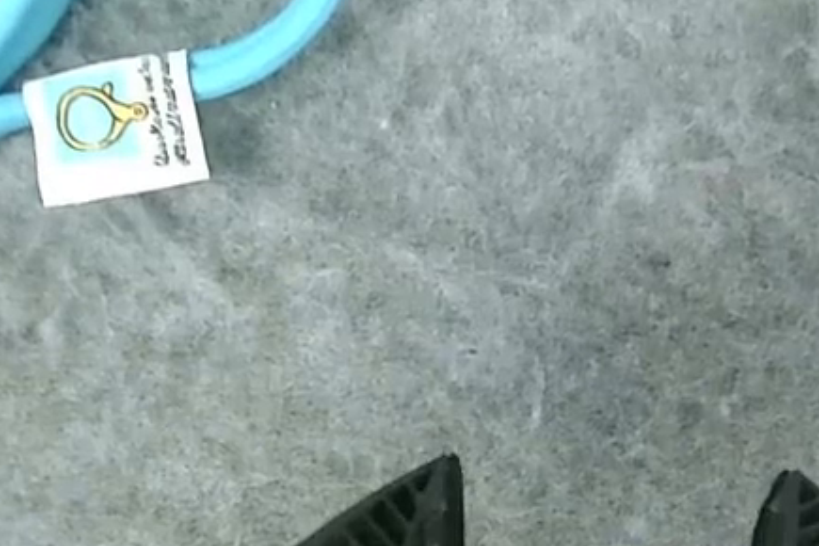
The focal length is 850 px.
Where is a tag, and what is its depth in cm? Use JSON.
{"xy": [115, 125], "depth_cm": 15.7}
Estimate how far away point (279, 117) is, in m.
0.172
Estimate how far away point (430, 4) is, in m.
0.176
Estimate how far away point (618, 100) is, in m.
0.184
